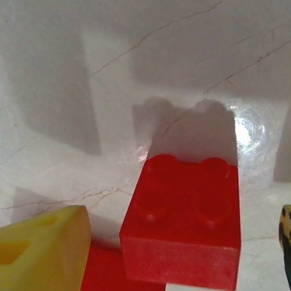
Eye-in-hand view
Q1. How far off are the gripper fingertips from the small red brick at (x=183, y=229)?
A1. 14 mm

